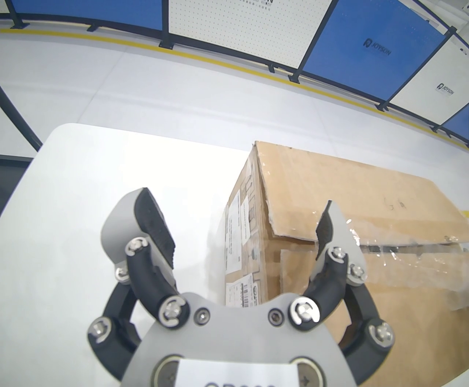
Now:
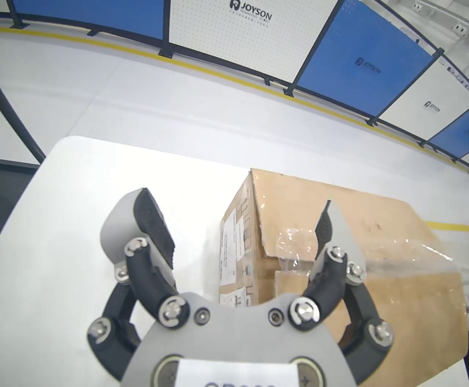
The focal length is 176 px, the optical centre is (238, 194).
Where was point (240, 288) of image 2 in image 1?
[247, 274]
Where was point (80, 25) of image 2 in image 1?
[80, 21]
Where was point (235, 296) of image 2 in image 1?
[241, 284]
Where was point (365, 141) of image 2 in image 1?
[375, 126]
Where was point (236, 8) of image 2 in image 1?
out of view
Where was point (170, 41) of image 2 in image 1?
[170, 31]
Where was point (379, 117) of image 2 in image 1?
[390, 101]
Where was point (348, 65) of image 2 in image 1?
[356, 47]
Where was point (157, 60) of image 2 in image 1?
[158, 52]
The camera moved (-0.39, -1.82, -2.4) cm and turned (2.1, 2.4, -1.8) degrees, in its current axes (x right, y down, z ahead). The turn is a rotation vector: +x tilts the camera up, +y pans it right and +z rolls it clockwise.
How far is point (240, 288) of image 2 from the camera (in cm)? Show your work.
Match in image 1: (247, 274)
Lens distortion: small
With the camera's turn undone = (247, 274) rotated by (-2.1, -2.4, 1.8) degrees = (237, 282)
Disparity in y = 282 - 288 = -6 px, too small to triangulate
Depth: about 19.0 cm
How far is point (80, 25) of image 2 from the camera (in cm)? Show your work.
Match in image 1: (80, 21)
Lens distortion: too large to triangulate
Depth: about 150.0 cm
